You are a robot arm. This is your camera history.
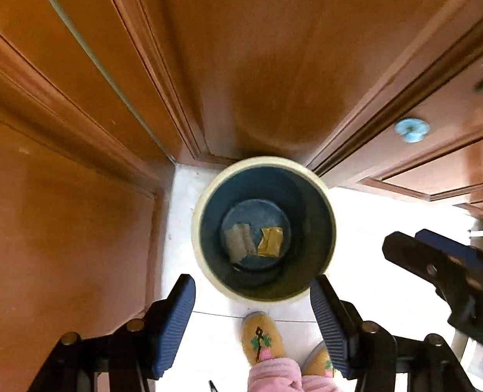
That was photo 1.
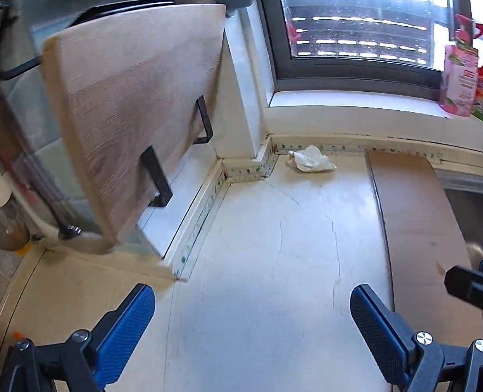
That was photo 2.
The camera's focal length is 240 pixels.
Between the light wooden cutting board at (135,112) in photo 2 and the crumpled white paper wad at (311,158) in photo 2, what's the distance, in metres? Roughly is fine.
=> about 0.37 metres
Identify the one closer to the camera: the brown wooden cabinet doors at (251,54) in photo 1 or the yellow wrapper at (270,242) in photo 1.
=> the brown wooden cabinet doors
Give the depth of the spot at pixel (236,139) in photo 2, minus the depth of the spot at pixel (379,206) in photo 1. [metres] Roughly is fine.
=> -0.11 metres
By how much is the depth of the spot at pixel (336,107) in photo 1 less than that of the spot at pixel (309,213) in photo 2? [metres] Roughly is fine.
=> 0.16 metres
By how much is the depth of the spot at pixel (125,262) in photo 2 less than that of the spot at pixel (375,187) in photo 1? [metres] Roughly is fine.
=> 0.15 metres
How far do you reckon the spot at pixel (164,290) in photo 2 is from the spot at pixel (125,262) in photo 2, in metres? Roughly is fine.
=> about 0.10 metres
